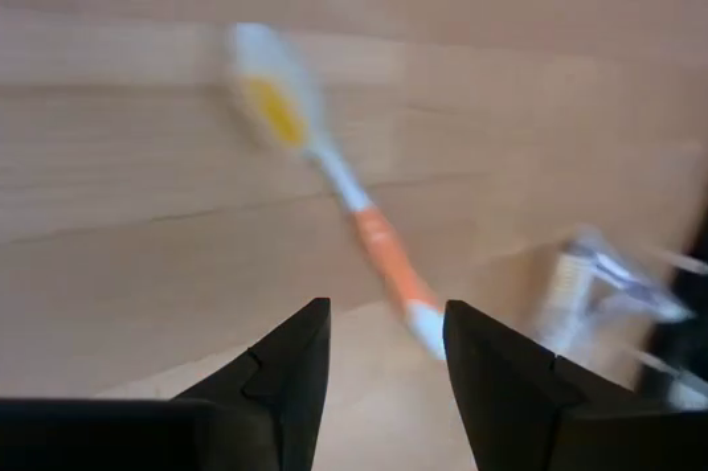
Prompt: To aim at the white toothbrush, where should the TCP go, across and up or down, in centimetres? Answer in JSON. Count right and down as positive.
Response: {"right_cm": -2.9, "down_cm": -5.4}

